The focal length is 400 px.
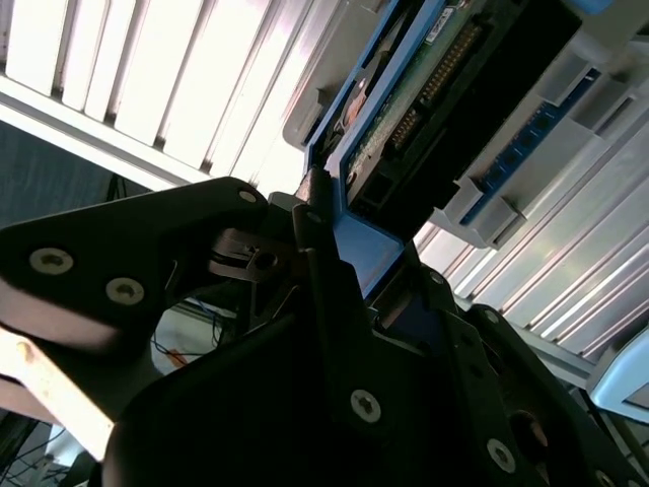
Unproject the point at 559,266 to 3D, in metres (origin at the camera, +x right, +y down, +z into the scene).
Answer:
(0.221, 0.024, 0.373)

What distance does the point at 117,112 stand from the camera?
0.308 meters

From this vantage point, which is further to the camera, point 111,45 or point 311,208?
point 111,45

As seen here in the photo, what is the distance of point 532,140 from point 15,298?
308mm

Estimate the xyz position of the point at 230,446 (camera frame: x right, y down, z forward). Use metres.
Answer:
(-0.013, 0.029, 0.056)

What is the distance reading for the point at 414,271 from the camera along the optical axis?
0.129 meters

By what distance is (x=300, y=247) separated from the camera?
0.331ft

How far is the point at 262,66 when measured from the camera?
0.942 feet

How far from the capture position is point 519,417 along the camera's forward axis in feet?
0.313

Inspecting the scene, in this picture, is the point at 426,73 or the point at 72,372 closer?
the point at 72,372

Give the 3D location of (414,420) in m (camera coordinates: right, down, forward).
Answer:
(0.017, 0.033, 0.073)

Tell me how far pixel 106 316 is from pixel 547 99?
0.306m

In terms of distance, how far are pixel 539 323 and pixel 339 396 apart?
416 mm

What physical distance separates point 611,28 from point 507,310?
1.005ft

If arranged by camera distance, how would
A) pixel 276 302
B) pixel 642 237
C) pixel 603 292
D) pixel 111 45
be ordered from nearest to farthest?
pixel 276 302 < pixel 111 45 < pixel 642 237 < pixel 603 292

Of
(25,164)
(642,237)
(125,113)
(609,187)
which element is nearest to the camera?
(125,113)

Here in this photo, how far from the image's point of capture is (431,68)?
0.111 meters

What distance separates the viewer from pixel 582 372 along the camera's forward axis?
1.472 feet

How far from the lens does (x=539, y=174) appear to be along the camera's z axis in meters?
0.319

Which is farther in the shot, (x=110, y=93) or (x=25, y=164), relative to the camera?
(x=25, y=164)

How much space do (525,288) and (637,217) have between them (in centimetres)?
11.0

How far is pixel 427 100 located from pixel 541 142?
0.209 metres

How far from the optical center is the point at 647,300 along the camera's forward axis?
1.296 ft
